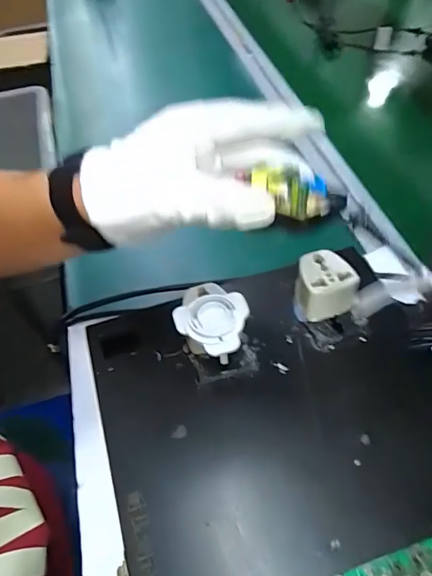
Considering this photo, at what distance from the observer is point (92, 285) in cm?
43.7

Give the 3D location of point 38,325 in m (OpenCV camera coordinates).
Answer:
(-0.218, 0.049, 0.539)

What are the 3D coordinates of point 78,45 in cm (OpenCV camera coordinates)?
(-31.5, -54.4, 105.7)

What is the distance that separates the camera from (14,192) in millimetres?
307

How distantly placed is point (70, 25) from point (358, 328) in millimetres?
1043

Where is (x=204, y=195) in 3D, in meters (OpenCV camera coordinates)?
(-0.006, -0.047, 0.237)

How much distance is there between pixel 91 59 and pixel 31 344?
2.612 ft

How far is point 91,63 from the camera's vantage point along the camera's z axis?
107.7cm

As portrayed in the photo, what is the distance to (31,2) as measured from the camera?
146.5 cm

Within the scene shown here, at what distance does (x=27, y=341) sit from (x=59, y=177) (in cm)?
32.8

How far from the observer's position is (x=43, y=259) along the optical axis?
0.330 m

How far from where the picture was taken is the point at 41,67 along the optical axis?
1.088 meters

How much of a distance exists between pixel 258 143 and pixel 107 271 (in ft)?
0.762

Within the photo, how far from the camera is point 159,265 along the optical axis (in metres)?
0.435

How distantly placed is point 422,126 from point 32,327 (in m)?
1.149

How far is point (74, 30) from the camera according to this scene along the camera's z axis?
1.048m

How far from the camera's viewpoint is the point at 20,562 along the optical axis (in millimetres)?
246
